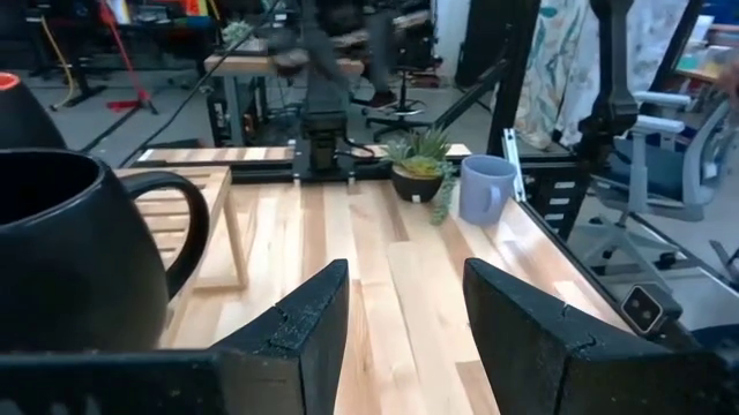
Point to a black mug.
(71, 253)
